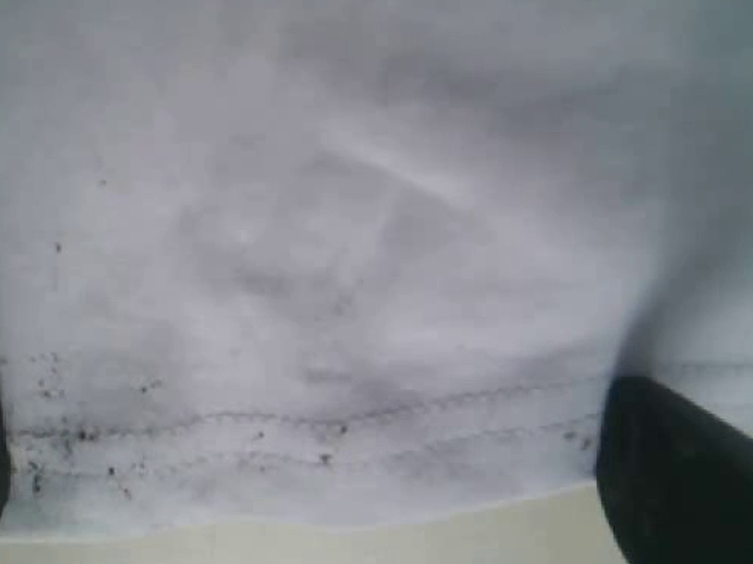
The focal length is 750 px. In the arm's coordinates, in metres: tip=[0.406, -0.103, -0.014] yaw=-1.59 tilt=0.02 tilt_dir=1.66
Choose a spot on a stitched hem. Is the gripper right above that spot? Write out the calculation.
Stitched hem: at (304, 439)
Where the gripper would land: (309, 412)
Error right in the image ~ -0.001 m
Error up in the image ~ -0.005 m
Image right, in the arm's axes = (cos(yaw), sin(yaw)) = (cos(-1.59), sin(-1.59)) = (-0.019, -1.000)
Image up, in the arm's axes = (-sin(yaw), cos(yaw)) = (1.000, -0.019)
Move = error right * image right + error up * image up = -0.001 * (-0.019, -1.000) + (-0.005) * (1.000, -0.019) = (-0.005, 0.001) m
New position = tip + move = (0.406, -0.103) + (-0.005, 0.001) = (0.401, -0.102) m
Length of the move = sqrt((-0.005)**2 + 0.001**2) = 0.005 m
Lined up (within 0.02 m)? 0.005 < 0.02, so yes
